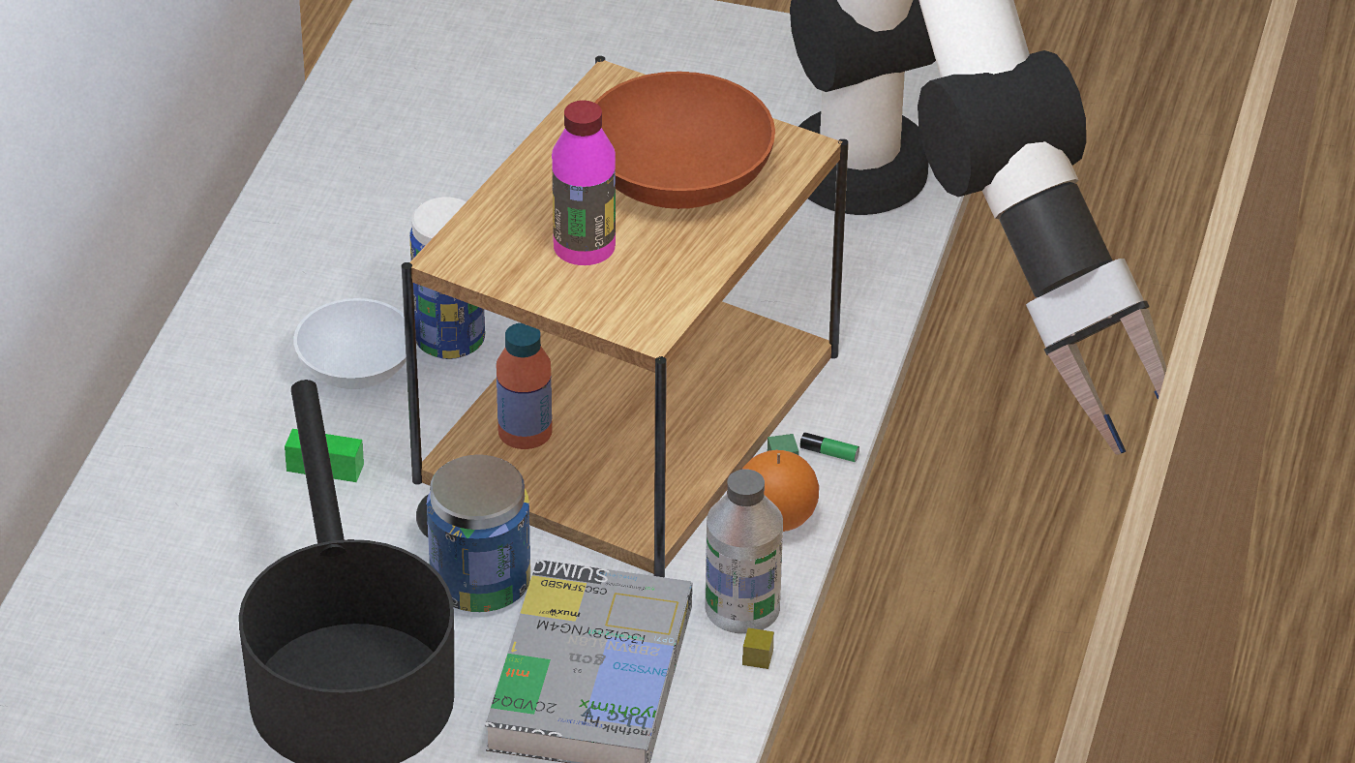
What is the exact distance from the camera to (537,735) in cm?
308.4

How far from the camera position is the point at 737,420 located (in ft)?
11.069

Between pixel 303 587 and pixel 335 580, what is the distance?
0.089 ft

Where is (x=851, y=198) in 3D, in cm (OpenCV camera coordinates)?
(16.0, -16.8, 359.1)

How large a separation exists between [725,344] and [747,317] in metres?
0.042

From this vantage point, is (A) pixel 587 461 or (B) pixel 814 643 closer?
(A) pixel 587 461

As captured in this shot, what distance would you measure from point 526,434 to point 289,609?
28.5cm

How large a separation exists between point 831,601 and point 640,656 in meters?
1.300

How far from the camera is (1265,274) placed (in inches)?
137.74

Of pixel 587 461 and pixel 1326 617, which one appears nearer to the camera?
pixel 587 461

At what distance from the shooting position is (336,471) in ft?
10.927

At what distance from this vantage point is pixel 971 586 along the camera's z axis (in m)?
4.447

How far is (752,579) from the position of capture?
10.379 feet

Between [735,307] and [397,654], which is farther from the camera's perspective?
[735,307]

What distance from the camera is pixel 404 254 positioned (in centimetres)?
356.1

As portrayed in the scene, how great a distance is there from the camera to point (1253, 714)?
4.302 meters

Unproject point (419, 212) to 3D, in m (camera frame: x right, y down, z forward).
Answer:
(-0.223, -0.146, 3.382)

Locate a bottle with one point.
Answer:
(524, 389)
